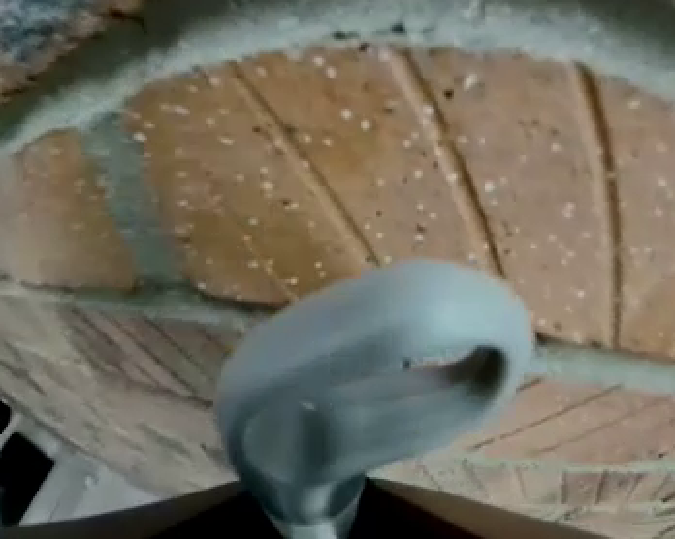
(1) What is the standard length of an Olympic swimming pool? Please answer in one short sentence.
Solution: An Olympic swimming pool is 50 metres long.
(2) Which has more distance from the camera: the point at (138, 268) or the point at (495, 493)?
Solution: The point at (495, 493), by depth.
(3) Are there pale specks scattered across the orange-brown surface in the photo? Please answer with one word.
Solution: Yes
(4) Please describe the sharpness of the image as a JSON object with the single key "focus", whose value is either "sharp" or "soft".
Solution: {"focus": "soft"}
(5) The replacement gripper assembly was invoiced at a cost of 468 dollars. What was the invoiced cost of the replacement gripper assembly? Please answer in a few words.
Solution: 468 dollars
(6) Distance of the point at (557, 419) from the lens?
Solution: 6.7 cm from the camera.
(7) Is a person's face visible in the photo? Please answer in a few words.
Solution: No, no face is visible.
